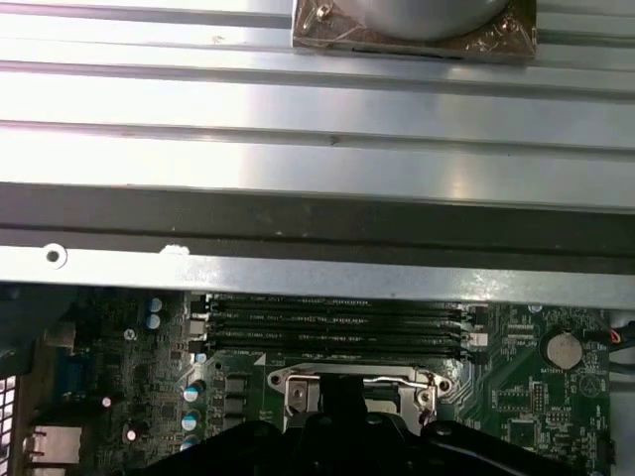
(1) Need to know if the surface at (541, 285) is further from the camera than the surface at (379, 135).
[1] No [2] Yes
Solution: [1]
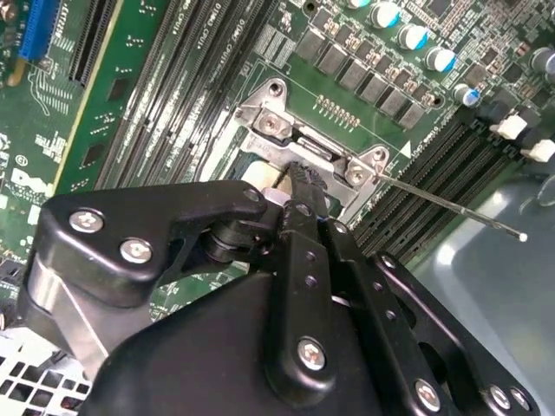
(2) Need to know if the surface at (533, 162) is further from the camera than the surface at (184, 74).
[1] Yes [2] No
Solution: [1]
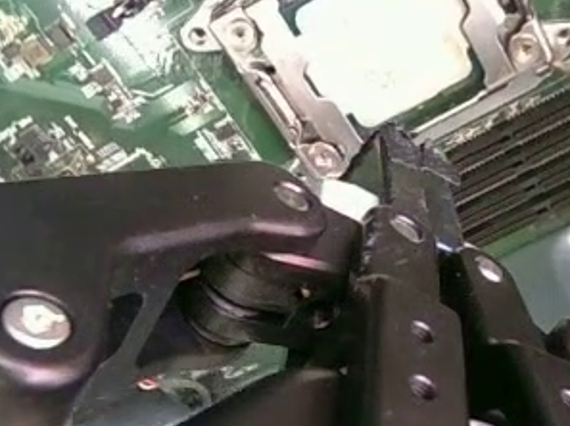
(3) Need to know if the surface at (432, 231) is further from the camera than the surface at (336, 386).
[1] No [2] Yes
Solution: [2]
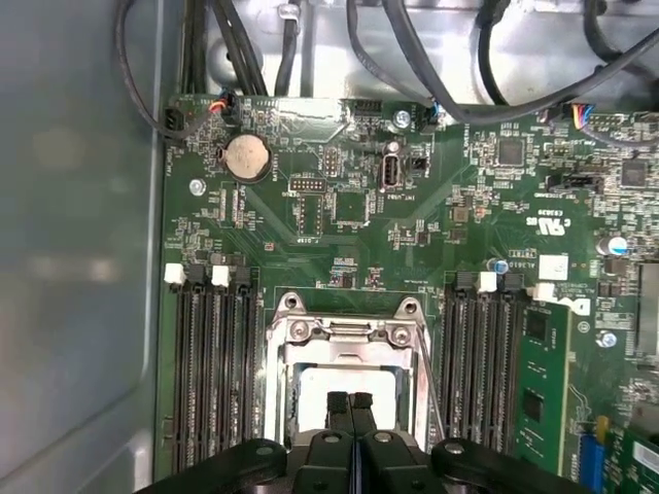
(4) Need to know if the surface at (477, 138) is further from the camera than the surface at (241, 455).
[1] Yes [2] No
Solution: [1]
